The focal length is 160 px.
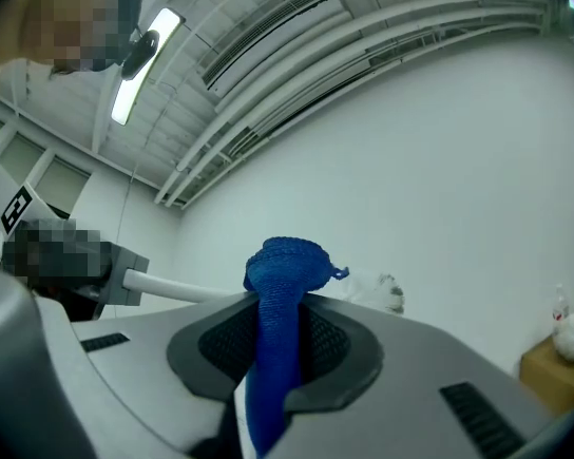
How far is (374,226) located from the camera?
2.310 ft

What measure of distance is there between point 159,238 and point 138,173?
102.7 centimetres

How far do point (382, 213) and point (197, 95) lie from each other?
74.87 inches

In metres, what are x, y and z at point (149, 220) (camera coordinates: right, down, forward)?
(-1.982, -0.099, 1.858)

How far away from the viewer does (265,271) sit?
0.10 meters

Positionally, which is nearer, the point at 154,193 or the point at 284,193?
the point at 284,193

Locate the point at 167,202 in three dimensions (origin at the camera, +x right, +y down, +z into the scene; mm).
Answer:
(-1805, -385, 2030)

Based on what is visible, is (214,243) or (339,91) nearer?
(339,91)

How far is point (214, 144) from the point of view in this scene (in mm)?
1382

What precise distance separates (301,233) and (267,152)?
0.94 meters

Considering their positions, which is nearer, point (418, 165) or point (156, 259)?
point (418, 165)

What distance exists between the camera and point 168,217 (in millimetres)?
2122

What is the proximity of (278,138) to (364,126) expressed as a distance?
2.688ft

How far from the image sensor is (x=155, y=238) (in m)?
1.88

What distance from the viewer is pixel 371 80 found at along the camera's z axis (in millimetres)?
923

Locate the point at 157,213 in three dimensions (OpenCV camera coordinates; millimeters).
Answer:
(-1949, -205, 1993)

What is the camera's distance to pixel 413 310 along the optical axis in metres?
0.51

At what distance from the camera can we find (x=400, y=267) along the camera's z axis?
23.19 inches

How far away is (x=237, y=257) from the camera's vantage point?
3.917 ft

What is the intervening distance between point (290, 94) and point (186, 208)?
224.7cm

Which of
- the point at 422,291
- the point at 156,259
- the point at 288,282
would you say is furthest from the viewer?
the point at 156,259

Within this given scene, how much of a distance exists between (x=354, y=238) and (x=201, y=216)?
1787 millimetres

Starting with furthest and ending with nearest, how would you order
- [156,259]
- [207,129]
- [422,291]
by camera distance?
[156,259]
[207,129]
[422,291]
